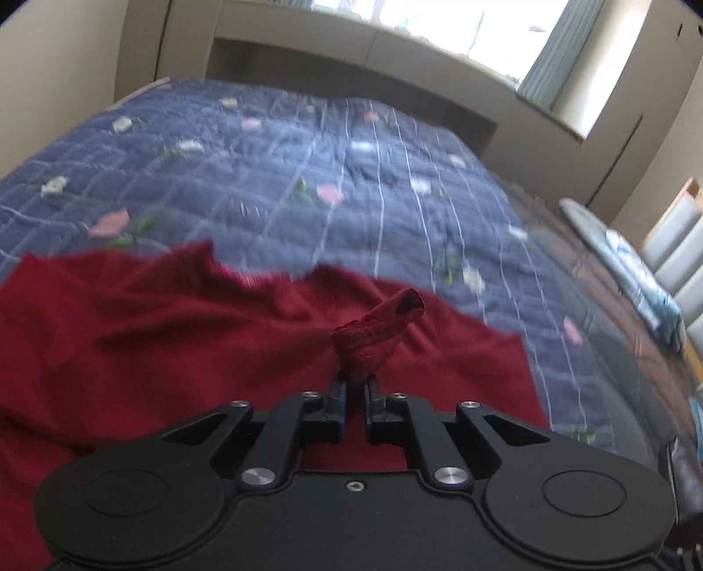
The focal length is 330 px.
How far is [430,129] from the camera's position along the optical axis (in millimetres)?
869

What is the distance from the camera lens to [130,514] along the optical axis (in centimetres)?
4.0

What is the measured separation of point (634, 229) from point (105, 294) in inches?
86.62

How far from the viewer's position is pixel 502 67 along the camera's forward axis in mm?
1440

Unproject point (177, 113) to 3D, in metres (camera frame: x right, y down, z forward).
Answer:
(-0.370, -0.395, 0.527)

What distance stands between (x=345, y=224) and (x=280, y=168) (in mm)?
165

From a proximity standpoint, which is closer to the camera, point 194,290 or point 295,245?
point 194,290

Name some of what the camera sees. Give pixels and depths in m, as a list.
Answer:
- red sweater (176, 343): 0.192 m

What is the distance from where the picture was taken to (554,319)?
39.7 cm

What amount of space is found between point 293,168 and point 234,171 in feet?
0.33

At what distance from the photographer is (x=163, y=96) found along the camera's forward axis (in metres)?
0.59

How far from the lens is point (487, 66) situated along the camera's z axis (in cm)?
145.8

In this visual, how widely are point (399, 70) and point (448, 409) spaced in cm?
141.6

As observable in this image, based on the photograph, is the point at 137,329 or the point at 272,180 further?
the point at 272,180

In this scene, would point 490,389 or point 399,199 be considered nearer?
point 490,389

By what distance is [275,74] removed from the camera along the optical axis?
1.47m

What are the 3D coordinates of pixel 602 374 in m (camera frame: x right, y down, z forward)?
(0.410, 0.119, 0.426)

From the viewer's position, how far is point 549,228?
84.7cm
